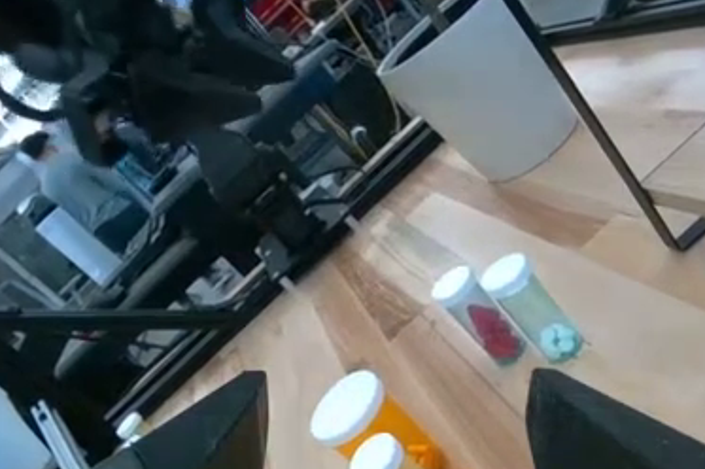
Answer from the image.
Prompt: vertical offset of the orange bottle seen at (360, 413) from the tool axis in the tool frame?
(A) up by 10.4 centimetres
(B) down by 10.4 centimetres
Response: B

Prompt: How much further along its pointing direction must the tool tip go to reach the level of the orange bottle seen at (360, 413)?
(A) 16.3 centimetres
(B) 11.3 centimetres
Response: A

